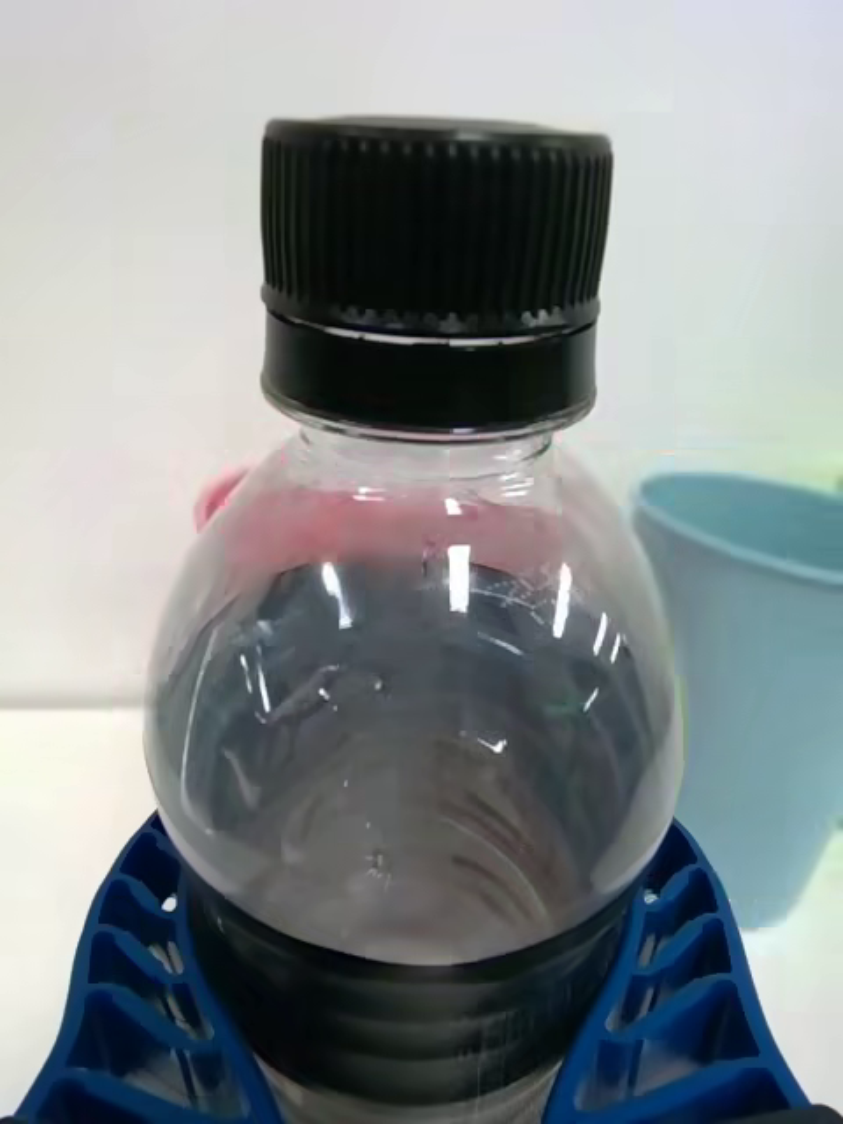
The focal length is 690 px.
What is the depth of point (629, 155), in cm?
41.5
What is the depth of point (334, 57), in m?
0.374
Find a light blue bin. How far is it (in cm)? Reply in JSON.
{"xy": [754, 599], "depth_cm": 30.8}
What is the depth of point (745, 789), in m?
0.346
